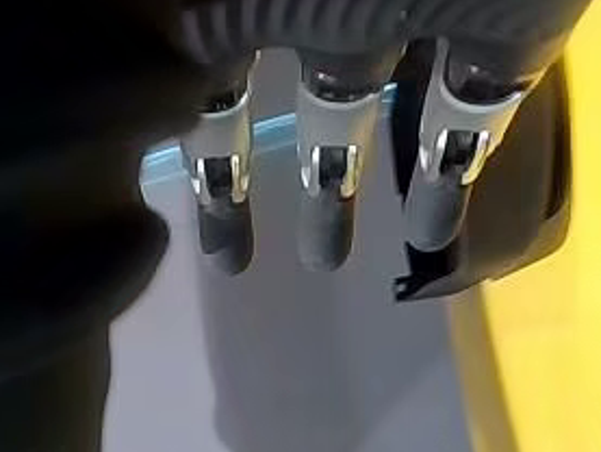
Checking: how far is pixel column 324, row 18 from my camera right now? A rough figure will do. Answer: 84 millimetres
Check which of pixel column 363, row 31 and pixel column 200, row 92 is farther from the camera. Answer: pixel column 363, row 31
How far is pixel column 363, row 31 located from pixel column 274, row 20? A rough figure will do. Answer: 19 millimetres
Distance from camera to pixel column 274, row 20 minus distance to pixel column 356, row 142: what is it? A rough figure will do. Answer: -96 millimetres
